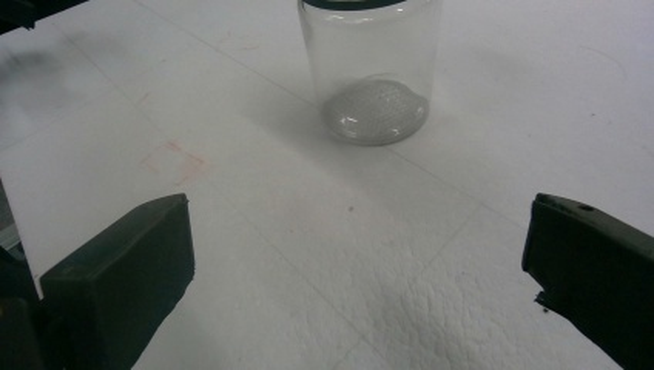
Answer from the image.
Operator: Tell me the distance from the camera to the point at 647,104. Use cm.
Robot: 20.2
Operator: Is the point at 290,281 less than 40cm away from where the picture was taken?
Robot: yes
Operator: Measure how far the point at 620,252 and the point at 117,130 are from each other. Use cm.
Robot: 30.4
Operator: In this picture, how far from the camera is the point at 67,228, in cm?
Robot: 20.9
Operator: How far is the point at 620,252 from me, looking through this camera, in cm?
Robot: 6.4
Operator: which one closer to camera, the point at 229,215 or the point at 117,130?
Robot: point at 229,215
